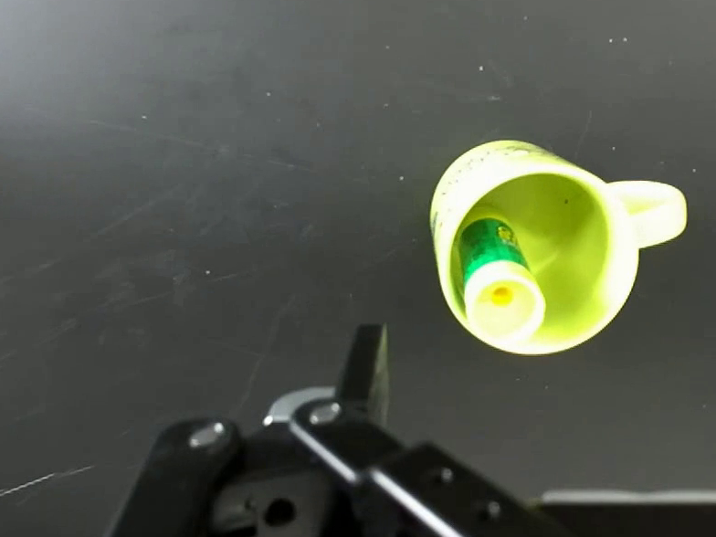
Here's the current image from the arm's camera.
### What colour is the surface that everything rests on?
The surface is dark grey, almost black.

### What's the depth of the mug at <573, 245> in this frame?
35.0 cm

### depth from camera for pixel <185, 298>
39.6 cm

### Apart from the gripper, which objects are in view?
A mug and a small cylinder inside it

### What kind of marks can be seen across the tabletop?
Light scratches and small specks

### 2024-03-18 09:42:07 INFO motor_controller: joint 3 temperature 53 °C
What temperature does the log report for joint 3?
53 °C

